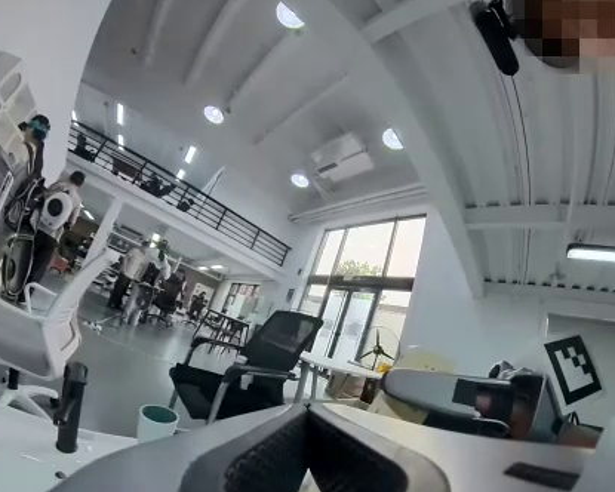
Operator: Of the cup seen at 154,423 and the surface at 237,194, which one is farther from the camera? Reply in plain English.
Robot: The surface at 237,194 is farther.
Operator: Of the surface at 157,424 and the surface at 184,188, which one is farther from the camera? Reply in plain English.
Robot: The surface at 184,188 is farther.
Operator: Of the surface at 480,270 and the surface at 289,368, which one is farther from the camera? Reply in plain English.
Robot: The surface at 480,270 is farther.
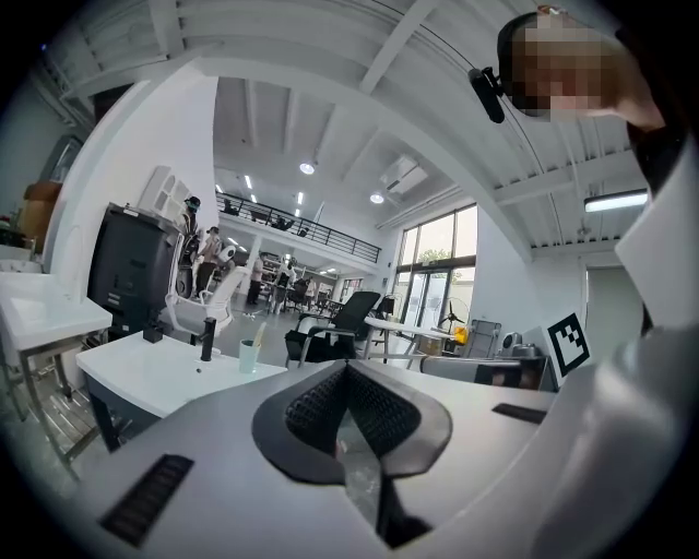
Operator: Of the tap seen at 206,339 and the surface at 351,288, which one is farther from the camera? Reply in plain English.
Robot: The surface at 351,288 is farther.
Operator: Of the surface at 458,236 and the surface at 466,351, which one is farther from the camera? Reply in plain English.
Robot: The surface at 458,236 is farther.
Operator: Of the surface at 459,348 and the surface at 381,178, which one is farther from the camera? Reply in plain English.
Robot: The surface at 381,178 is farther.
